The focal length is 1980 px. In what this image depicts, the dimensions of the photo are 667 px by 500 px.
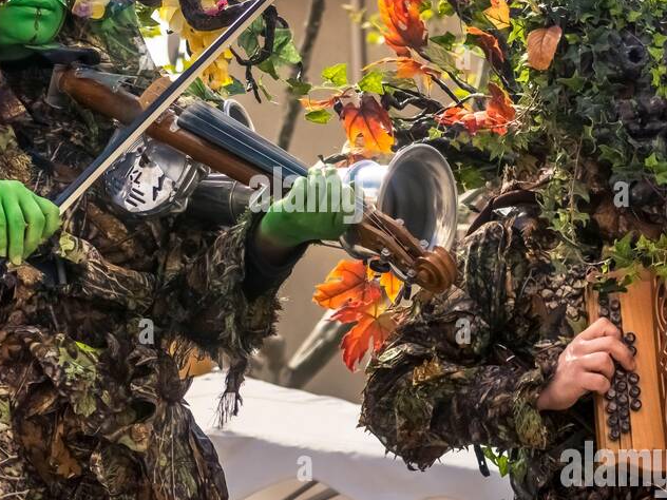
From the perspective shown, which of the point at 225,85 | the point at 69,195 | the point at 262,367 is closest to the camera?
the point at 69,195

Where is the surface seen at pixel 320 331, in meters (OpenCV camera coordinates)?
(-0.08, 0.47, 11.42)

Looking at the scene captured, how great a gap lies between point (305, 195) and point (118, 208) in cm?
50

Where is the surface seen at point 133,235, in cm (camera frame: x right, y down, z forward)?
(-45, -3, 444)

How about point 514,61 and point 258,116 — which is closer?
point 514,61

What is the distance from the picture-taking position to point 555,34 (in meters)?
4.65

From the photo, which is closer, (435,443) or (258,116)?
(435,443)

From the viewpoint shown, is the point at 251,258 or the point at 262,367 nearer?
the point at 251,258

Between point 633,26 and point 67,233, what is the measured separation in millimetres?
1435

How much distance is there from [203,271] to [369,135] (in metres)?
0.94

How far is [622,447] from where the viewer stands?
14.0 feet

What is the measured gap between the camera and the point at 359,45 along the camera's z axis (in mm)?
14734

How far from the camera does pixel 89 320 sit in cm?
438

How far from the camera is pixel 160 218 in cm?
447

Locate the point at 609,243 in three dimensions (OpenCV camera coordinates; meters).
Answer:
(0.65, -0.02, 4.64)

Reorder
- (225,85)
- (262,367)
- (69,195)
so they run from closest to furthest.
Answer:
(69,195), (225,85), (262,367)

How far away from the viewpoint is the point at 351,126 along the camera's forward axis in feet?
17.1

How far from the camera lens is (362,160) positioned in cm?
465

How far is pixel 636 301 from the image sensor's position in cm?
438

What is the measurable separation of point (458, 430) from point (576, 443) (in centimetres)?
27

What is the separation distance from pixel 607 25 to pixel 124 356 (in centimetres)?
138

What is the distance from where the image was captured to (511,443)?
14.5 feet

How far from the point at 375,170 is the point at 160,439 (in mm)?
747
